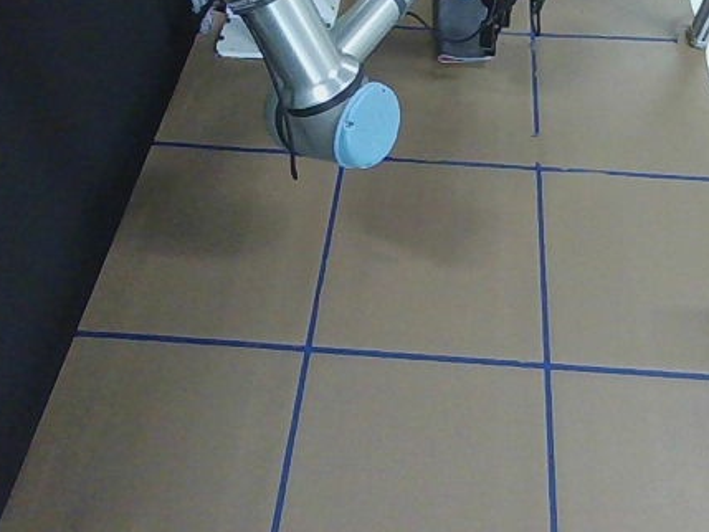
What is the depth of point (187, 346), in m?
1.03
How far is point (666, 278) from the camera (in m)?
1.10
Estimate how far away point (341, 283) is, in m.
1.09
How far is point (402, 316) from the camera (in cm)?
105.7
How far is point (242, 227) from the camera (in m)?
1.16
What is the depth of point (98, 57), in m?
1.19
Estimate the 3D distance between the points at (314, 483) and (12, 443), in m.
0.56
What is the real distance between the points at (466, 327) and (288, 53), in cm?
56.2
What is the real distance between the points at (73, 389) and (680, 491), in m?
0.95
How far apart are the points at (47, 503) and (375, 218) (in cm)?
66.8
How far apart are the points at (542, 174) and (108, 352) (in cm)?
85.1
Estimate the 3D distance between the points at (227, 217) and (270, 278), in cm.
16.2
